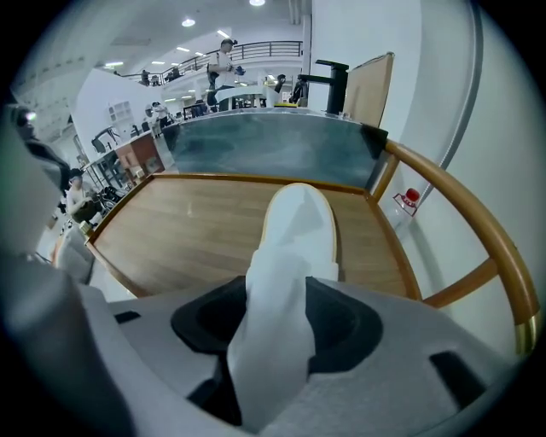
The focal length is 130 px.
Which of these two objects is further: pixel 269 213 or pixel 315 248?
pixel 269 213

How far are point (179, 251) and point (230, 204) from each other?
0.13m

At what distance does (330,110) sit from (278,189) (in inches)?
13.95

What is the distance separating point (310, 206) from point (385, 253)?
150 millimetres

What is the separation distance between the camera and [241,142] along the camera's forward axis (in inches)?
9.87

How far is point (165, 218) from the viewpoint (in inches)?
8.57

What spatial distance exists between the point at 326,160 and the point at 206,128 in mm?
272

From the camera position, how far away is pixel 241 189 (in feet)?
0.94

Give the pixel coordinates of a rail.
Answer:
[465, 202]

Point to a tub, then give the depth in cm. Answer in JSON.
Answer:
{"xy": [255, 144], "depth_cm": 25.2}

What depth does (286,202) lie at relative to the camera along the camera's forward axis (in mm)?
188

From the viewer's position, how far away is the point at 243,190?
0.28 metres

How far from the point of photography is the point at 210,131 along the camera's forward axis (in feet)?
0.78

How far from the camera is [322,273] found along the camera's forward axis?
123 mm

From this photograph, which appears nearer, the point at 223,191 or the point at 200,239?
the point at 200,239

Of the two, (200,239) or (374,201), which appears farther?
(374,201)

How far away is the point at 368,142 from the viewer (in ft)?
0.67

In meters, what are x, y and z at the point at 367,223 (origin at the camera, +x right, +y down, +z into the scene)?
(0.179, 0.019, 0.215)

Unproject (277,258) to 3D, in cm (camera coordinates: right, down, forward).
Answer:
(0.3, 4.8, 13.1)
